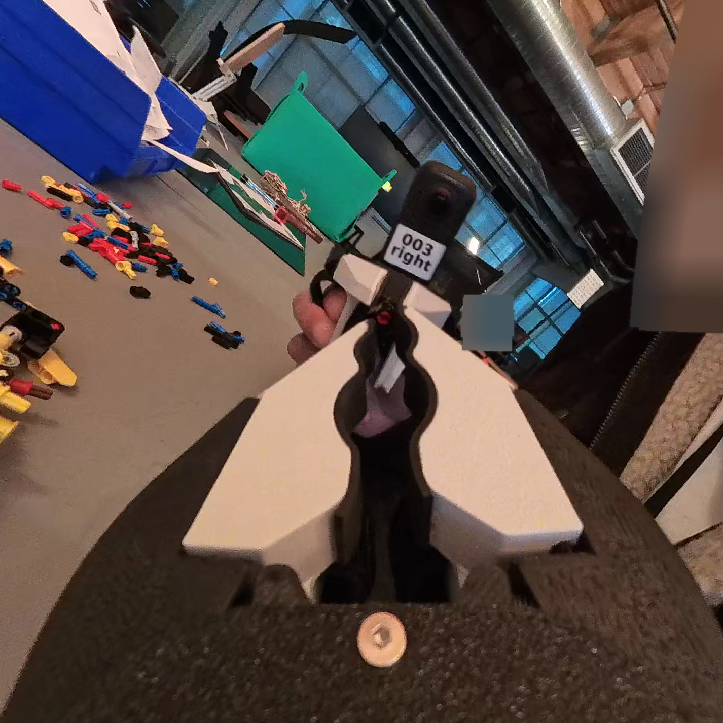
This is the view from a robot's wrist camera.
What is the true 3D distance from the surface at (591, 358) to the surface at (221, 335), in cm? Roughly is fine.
31 centimeters.

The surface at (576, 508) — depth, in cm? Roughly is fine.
7 centimeters.

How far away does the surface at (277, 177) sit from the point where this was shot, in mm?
1217 millimeters.

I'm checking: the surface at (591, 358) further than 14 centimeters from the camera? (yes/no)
Yes.

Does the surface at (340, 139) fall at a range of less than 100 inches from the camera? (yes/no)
Yes.

